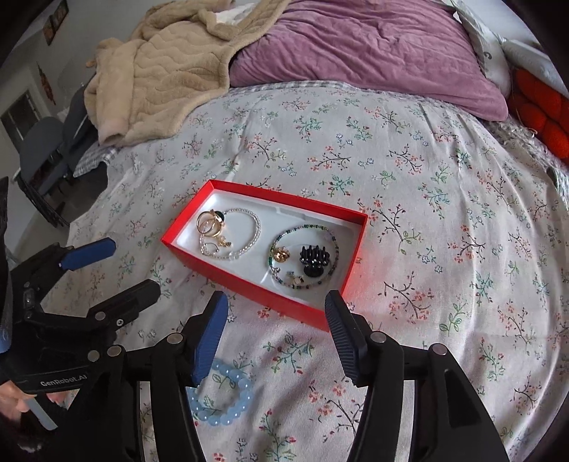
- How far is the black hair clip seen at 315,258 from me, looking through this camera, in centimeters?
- ~17.3 centimeters
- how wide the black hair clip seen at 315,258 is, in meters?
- ~0.023 meters
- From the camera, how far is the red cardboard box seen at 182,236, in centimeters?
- ~22.2 centimeters
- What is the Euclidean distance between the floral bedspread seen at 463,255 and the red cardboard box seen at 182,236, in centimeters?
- ~31.2 centimeters
